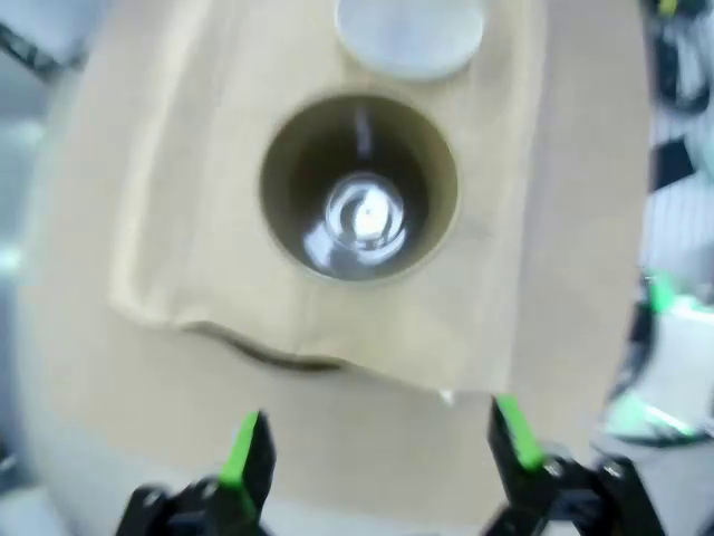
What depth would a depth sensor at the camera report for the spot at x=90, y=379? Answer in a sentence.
Relative to the camera, the spot at x=90, y=379 sits at a depth of 35.1 cm.

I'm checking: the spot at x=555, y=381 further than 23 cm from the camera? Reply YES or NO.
YES

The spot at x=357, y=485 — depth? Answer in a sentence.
The z-distance from the camera to the spot at x=357, y=485 is 34.4 cm.

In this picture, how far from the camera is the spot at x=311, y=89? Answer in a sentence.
The distance between the lens and the spot at x=311, y=89 is 31.4 cm.

